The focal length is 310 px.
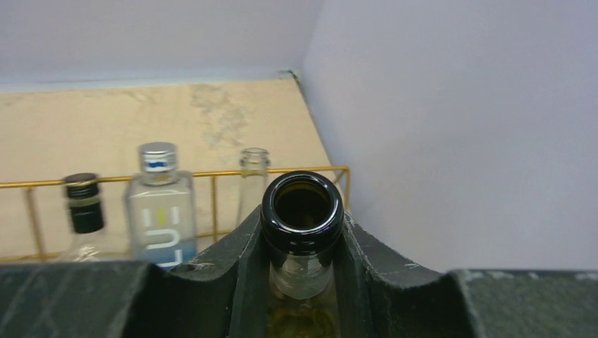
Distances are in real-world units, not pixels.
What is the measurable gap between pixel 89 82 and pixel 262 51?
1.155 feet

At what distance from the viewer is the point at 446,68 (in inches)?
15.21

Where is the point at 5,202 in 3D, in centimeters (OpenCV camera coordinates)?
(-44.7, 4.3, 45.2)

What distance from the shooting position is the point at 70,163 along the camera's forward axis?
0.505 m

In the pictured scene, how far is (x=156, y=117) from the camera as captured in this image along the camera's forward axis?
1.944ft

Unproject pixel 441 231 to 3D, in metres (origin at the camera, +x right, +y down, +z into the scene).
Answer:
(0.194, 0.083, 0.435)

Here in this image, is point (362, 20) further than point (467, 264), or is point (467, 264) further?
point (362, 20)

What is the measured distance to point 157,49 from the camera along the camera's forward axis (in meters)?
0.593

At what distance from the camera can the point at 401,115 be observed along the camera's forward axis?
471 millimetres

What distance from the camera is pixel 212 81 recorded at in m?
0.677

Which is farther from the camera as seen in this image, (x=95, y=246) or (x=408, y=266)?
(x=95, y=246)

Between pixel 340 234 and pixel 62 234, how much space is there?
515mm

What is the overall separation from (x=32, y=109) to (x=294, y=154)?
47.5 centimetres

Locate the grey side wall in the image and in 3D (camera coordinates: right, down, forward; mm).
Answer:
(458, 127), at (194, -58, 383)

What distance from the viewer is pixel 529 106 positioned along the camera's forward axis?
30.5cm

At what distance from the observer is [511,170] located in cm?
33.1

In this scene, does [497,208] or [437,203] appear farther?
[437,203]

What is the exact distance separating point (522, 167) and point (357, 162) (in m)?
0.312

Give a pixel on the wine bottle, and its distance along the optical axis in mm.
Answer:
[302,211], 122 mm
